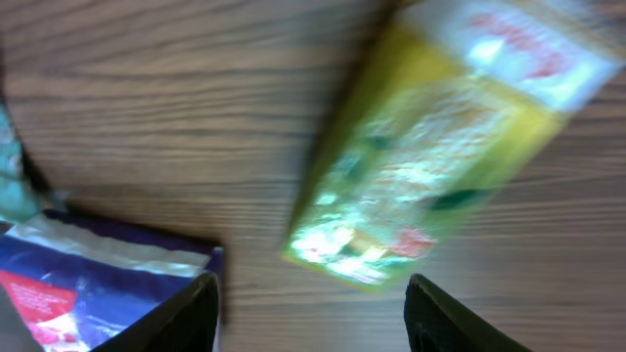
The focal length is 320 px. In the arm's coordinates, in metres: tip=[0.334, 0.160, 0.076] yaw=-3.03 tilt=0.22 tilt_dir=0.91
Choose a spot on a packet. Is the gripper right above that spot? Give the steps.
Packet: at (487, 67)
Where the gripper would land: (326, 205)
Gap right in the image ≈ 0.045 m
Gap up in the image ≈ 0.057 m
Image right, in the arm's axes = (cos(yaw), sin(yaw)) = (cos(-3.03), sin(-3.03)) = (-0.994, -0.111)
Image up, in the arm's axes = (-sin(yaw), cos(yaw)) = (0.111, -0.994)
Move = gap right · image right + gap up · image up = 0.045 · (-0.994, -0.111) + 0.057 · (0.111, -0.994) = (-0.038, -0.062) m
Target = tip + move = (0.334, 0.160) + (-0.038, -0.062) = (0.296, 0.098) m
Distance to move = √((-0.038)² + (-0.062)²) = 0.073 m
Lined up (within 0.02 m)? 0.073 ≥ 0.02, so no
